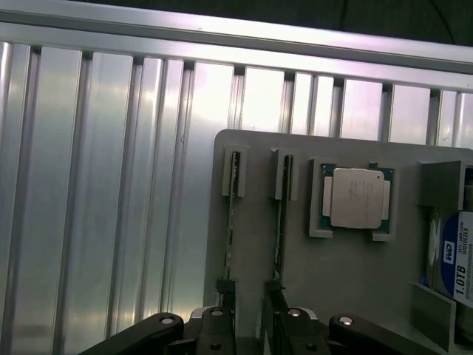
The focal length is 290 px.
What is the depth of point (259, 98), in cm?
22.9
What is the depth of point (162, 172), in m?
0.227
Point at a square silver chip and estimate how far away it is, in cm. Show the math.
Location: (357, 188)
Edge pixels: (355, 227), (358, 168)
Size in the image = √((358 − 355)² + (227 − 168)²) = 59 px
Actual size ≈ 4.3 cm
Distance from the camera = focal length × actual size / size in the image = 290 × 4.3 / 59 = 21.1 cm
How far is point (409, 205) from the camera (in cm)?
22.4
